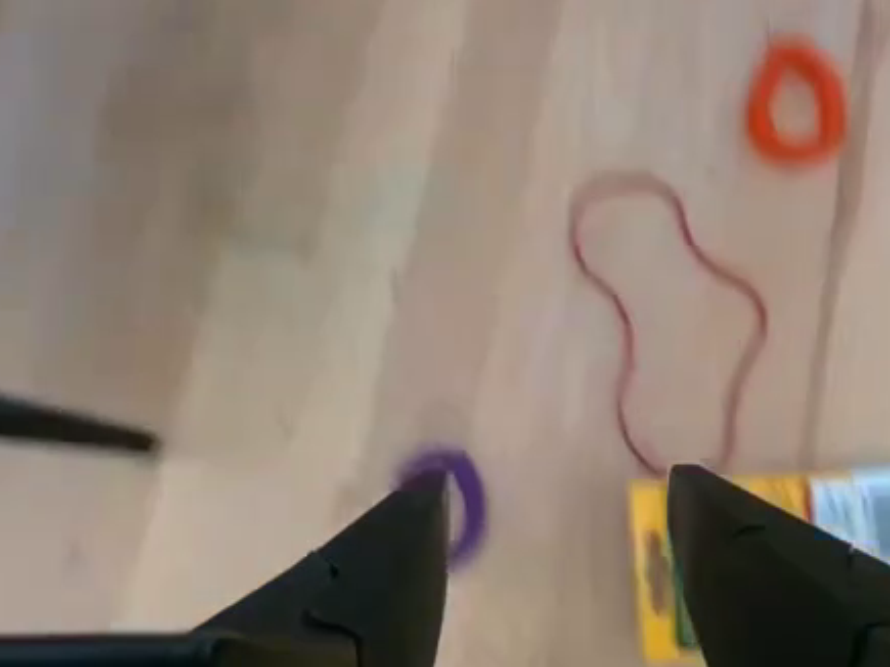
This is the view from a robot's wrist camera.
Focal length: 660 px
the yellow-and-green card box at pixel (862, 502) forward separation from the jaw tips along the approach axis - 13.5 cm
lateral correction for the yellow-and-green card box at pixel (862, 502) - right
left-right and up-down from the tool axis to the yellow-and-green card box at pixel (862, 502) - right: 13.8 cm; down: 8.3 cm
